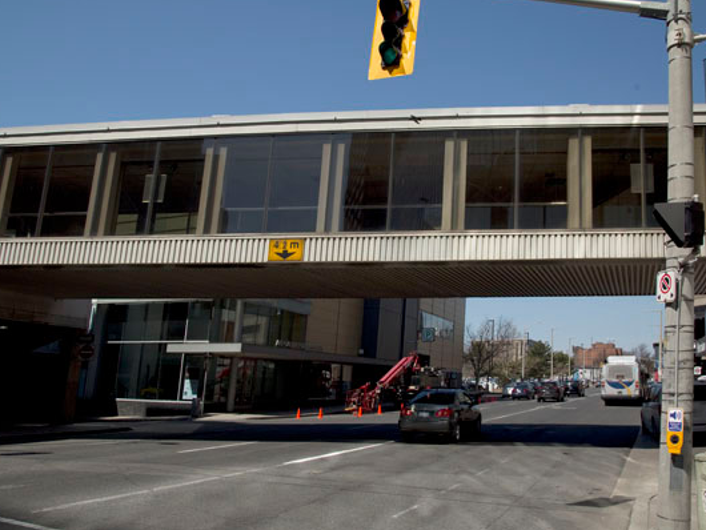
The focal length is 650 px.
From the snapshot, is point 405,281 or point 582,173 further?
point 405,281

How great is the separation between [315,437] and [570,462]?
8.60 meters

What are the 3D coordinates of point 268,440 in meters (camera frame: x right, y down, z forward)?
(-2.60, 5.38, 20.16)

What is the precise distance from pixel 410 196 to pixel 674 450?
11.4 meters

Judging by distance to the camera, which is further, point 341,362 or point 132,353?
point 341,362

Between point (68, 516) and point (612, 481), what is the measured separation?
9.63m

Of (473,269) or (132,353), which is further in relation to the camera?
(132,353)

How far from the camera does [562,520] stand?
907 centimetres

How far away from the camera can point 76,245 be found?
18.3 m

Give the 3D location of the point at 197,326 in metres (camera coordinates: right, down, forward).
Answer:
(-8.03, 3.20, 33.95)

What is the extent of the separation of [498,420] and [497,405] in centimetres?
1753

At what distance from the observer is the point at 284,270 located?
718 inches

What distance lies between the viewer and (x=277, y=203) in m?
17.6

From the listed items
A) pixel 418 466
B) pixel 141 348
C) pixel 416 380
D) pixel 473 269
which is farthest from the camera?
pixel 416 380

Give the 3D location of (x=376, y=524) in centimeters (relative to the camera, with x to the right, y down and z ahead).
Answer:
(30, 338, 854)

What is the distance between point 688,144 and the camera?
274 inches

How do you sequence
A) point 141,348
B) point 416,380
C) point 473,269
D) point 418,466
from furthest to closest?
point 416,380 > point 141,348 > point 473,269 > point 418,466

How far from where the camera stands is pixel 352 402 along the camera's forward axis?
39184 mm

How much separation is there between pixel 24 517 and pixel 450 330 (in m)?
66.2

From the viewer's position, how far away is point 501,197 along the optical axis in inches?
662

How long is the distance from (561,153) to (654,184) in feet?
7.70

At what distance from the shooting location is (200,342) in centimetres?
3323

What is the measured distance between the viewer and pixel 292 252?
16966mm
